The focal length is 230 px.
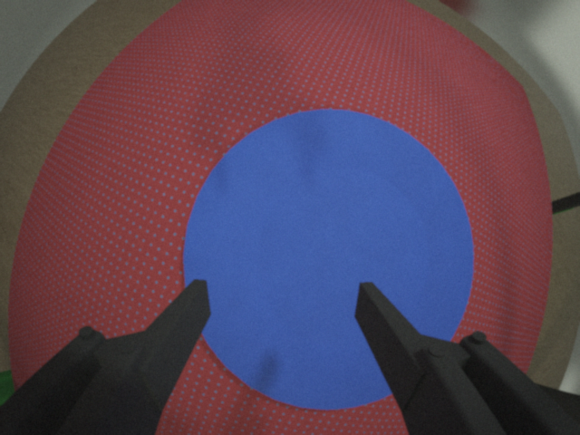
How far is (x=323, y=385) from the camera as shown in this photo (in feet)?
0.467

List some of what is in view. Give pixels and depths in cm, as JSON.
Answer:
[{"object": "plate", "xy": [314, 250], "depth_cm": 17.2}]

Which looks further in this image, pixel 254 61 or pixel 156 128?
pixel 254 61

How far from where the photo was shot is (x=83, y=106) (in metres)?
0.189

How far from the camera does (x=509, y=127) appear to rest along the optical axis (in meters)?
0.243

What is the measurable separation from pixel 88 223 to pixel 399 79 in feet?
1.281

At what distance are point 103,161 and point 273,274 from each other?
210 mm

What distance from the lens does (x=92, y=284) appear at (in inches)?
5.97

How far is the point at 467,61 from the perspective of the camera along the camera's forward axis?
270 millimetres

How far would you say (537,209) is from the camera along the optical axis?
215 millimetres

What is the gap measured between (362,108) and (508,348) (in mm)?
372

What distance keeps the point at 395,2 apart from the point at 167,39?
0.468 m

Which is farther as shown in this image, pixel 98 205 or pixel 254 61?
pixel 254 61

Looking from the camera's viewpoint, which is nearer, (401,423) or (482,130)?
(401,423)

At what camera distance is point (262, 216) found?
0.173 m

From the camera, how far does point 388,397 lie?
0.152 metres

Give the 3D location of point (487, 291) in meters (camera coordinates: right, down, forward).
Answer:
(0.226, 0.085, 0.180)

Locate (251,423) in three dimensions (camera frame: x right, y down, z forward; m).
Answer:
(-0.034, 0.183, 0.139)
